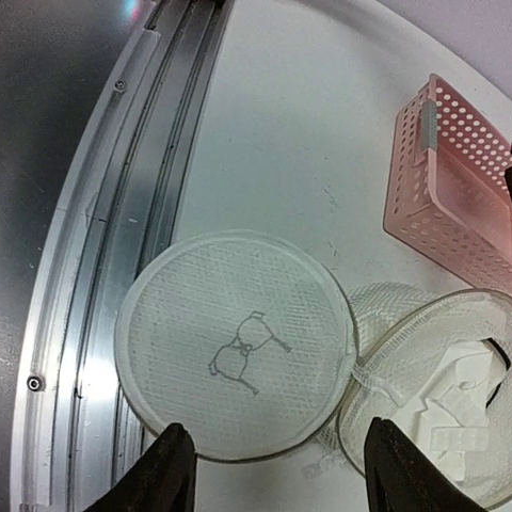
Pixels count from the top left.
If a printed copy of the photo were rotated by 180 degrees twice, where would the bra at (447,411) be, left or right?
Right
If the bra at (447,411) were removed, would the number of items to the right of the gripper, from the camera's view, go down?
Yes
